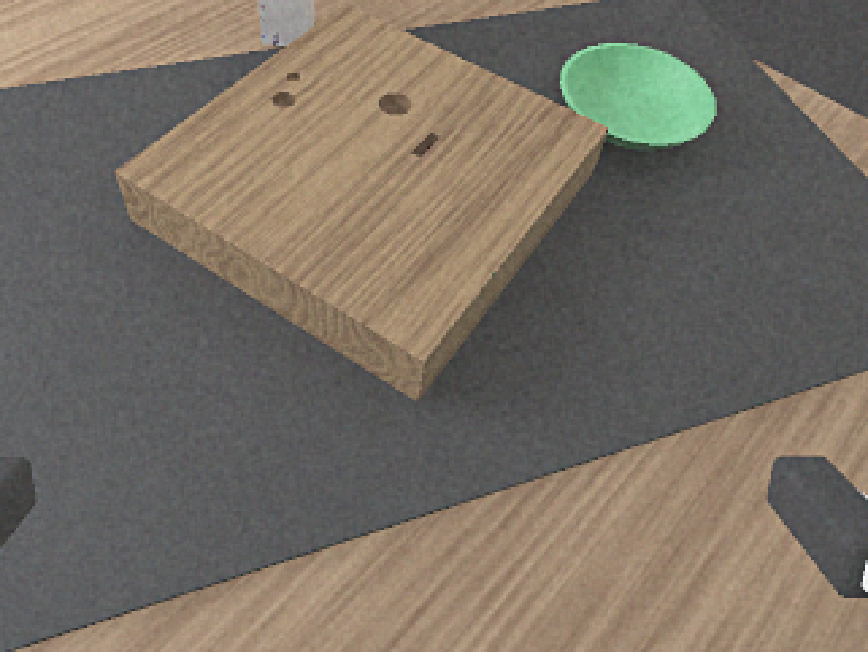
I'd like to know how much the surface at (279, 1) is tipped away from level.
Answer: 90°
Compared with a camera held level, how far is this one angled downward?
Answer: 56°
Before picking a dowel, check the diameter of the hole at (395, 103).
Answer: 0.02 m
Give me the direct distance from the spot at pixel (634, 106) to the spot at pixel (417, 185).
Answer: 0.17 m
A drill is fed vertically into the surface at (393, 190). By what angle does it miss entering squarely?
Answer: 0°
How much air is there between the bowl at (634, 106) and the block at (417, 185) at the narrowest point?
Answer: 0.01 m
